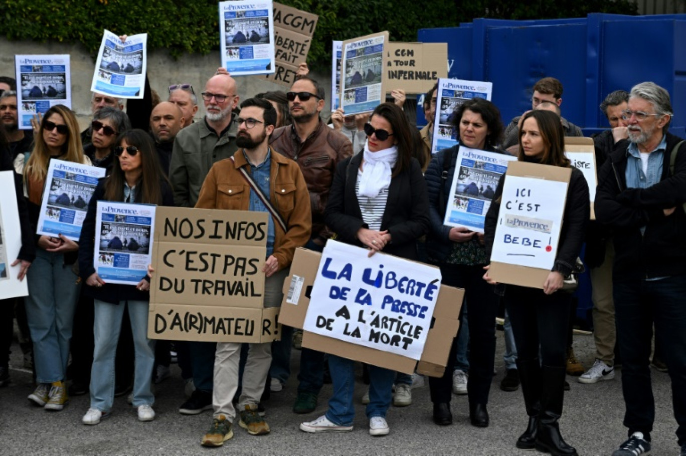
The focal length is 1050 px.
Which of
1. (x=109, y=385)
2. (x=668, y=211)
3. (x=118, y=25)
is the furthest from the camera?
(x=118, y=25)

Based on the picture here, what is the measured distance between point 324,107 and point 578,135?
265 inches

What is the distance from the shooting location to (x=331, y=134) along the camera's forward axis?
7.68 m

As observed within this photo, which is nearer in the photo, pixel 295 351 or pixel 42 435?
pixel 42 435

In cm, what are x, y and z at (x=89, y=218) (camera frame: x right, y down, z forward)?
(-170, -7, 700)

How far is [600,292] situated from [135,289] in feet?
12.1

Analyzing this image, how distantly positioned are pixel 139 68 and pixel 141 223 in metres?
2.03

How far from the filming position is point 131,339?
7.65 m

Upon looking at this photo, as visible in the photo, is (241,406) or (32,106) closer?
(241,406)

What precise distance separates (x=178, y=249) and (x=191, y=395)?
120 centimetres

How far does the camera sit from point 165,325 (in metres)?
6.82

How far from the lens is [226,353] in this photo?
680 cm

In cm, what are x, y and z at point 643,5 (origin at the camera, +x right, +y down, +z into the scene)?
(473, -350, 1644)

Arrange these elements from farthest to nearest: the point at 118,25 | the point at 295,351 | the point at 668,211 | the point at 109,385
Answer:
the point at 118,25, the point at 295,351, the point at 109,385, the point at 668,211

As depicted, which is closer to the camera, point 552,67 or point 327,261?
point 327,261

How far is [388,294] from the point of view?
21.9ft

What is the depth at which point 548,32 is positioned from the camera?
10.1 metres

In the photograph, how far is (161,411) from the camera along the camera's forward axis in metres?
7.27

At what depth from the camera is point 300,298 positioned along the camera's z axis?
6730 mm

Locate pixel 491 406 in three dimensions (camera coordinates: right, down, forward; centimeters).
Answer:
(105, 126, 736)

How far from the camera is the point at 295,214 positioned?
6.98 m

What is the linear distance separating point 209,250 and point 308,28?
11.4 ft

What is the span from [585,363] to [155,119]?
159 inches
